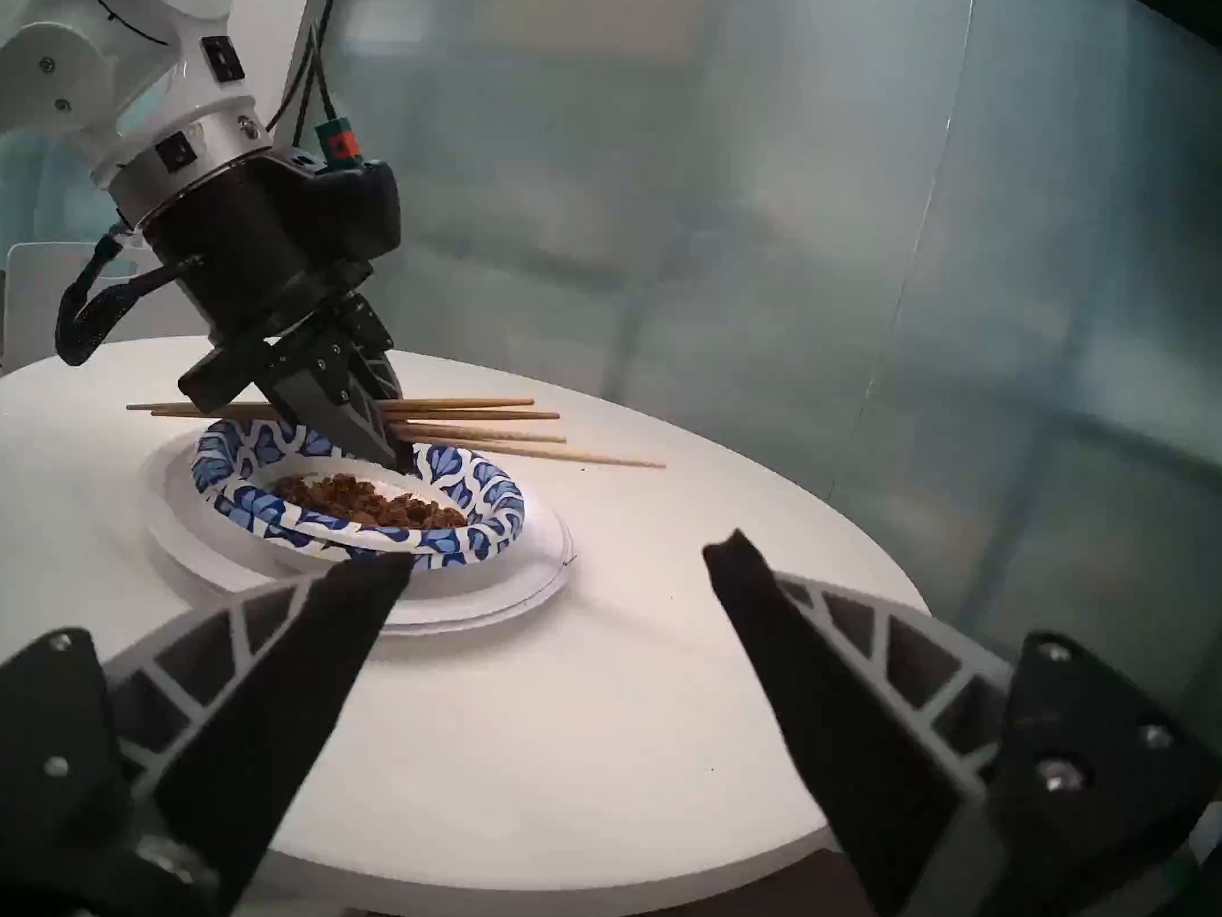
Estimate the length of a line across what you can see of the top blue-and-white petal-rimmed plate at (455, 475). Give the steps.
Physical span ~ 16.3 cm
Opposite edges: (193, 476), (523, 521)
Span in the image = sqrt((523 - 193)**2 + (521 - 476)**2) = 333 px
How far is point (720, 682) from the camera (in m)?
0.29
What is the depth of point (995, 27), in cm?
74.3
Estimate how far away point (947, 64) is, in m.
0.79
